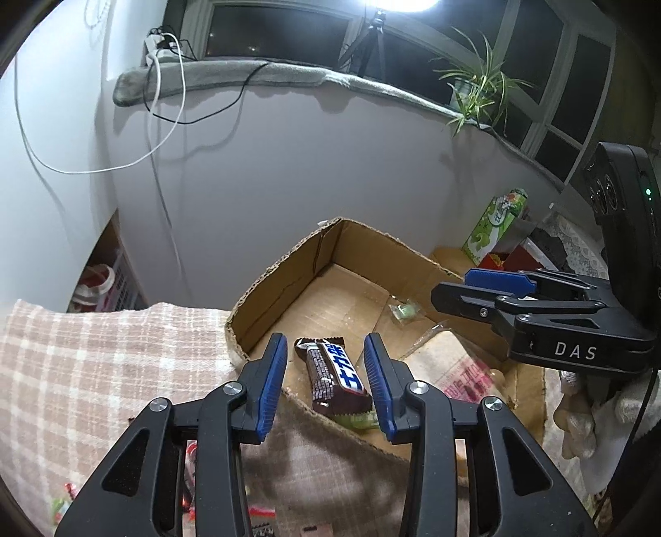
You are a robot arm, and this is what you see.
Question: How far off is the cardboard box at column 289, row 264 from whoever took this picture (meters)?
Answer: It's roughly 0.198 meters from the lens.

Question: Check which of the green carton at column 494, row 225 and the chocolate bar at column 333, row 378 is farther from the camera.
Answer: The green carton is the more distant one.

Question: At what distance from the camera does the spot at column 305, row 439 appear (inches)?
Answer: Roughly 6.2 inches from the viewpoint.

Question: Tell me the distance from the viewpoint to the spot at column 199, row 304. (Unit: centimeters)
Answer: Close to 77.5 centimeters.

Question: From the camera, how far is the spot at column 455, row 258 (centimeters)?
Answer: Its depth is about 82.3 centimeters.

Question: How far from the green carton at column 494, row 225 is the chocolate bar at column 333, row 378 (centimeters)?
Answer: The distance is about 84.5 centimeters.

